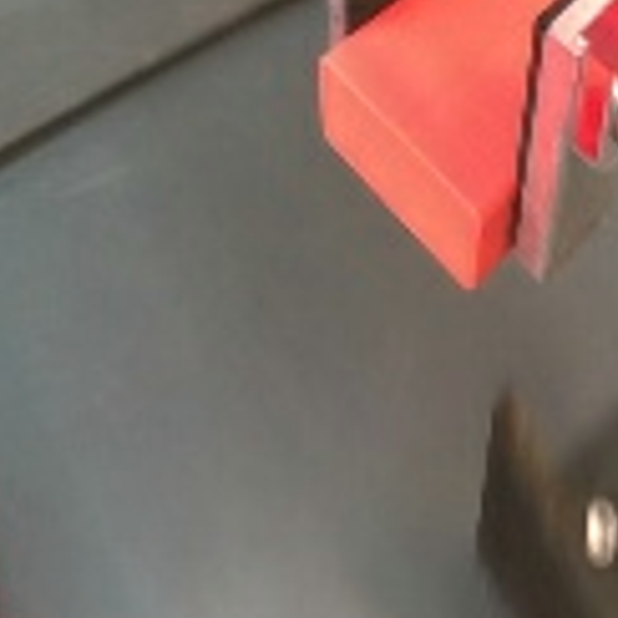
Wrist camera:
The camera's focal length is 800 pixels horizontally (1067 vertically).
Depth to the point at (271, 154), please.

33 cm

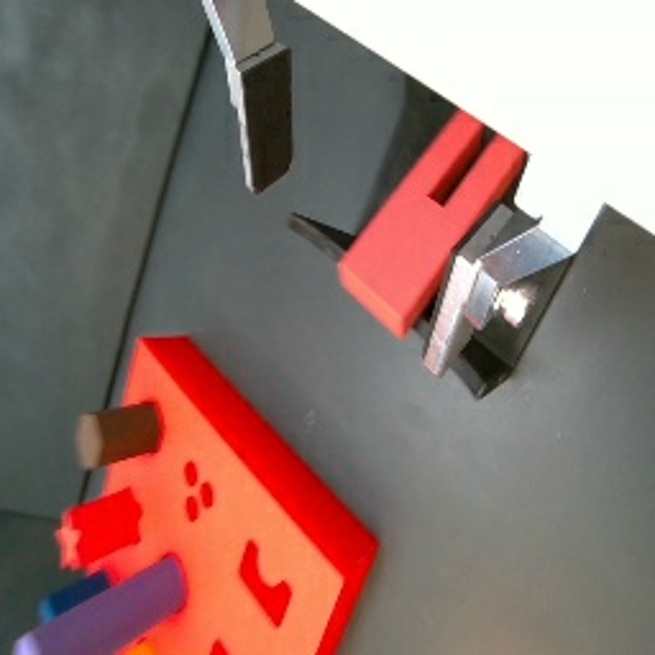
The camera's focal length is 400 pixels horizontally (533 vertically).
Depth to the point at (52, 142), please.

36 cm

